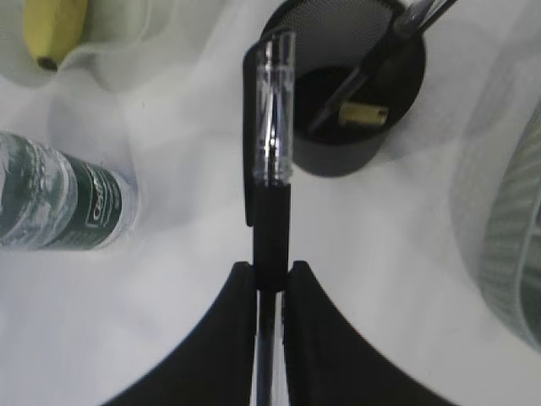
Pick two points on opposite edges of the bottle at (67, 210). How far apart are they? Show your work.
Physical size: about 5.7 cm
Endpoints: (67, 248), (68, 155)
Size in the image = sqrt((68 - 67)^2 + (248 - 155)^2) = 93 px
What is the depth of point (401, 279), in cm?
28.6
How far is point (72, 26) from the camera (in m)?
0.301
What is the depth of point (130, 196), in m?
0.303
